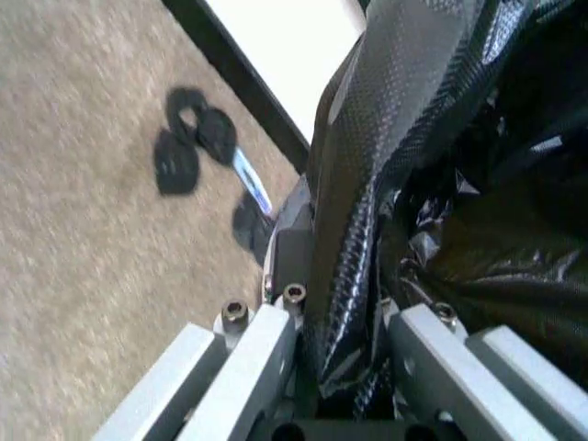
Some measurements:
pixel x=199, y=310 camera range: 0.376m
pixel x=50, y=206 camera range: 0.269m
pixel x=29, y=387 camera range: 0.249m
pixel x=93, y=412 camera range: 0.280m
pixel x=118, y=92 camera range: 0.322m
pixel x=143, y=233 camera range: 0.331m
